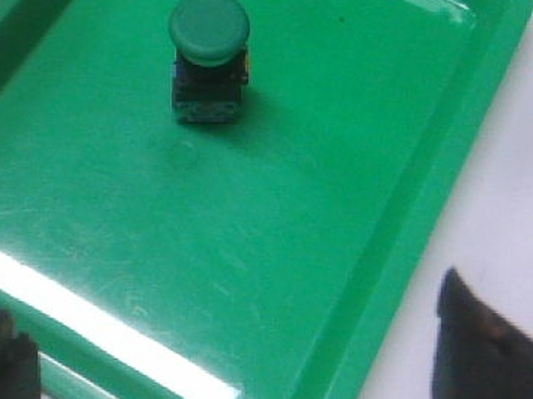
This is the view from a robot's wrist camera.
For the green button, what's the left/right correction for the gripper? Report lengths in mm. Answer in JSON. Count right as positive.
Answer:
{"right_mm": -8}
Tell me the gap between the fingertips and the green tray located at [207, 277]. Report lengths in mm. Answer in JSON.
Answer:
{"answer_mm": 250}
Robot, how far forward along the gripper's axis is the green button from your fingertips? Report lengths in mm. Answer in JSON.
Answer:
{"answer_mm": 242}
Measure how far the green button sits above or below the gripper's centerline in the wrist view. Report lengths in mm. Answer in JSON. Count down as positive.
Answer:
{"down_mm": -9}
